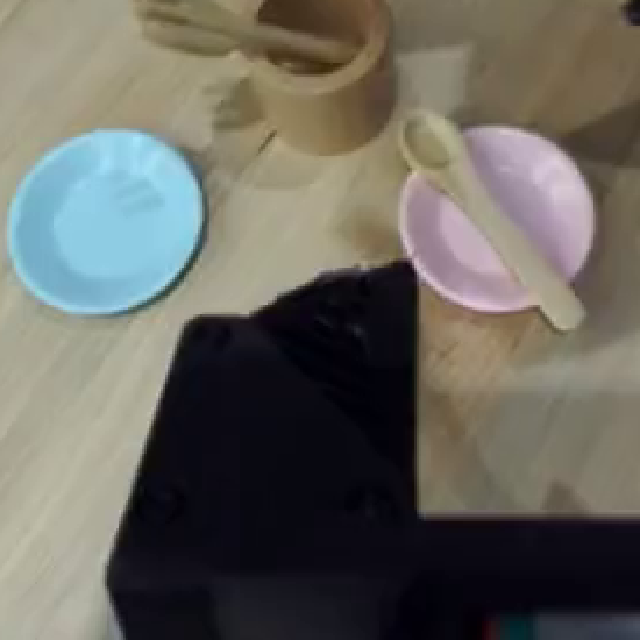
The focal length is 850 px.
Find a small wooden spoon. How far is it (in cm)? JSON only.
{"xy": [489, 217], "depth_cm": 34.1}
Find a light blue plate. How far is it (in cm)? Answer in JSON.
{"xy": [105, 217], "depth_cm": 35.2}
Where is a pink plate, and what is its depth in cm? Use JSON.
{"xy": [524, 178], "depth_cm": 35.3}
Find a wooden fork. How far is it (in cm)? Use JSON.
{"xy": [212, 24], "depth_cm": 29.2}
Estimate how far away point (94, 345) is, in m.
0.340
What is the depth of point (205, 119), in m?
0.370
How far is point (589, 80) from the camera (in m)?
0.374
